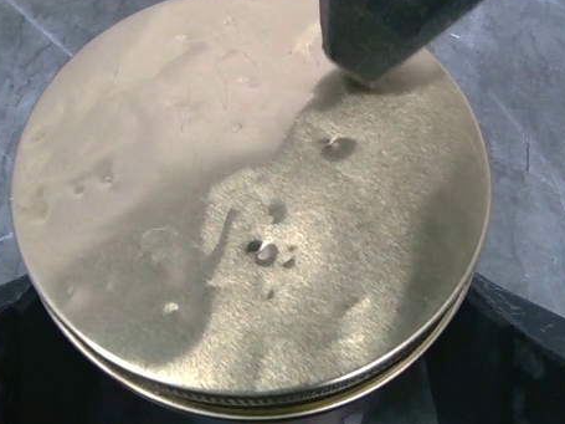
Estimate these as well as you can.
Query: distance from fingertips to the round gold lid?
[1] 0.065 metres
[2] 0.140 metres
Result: 1
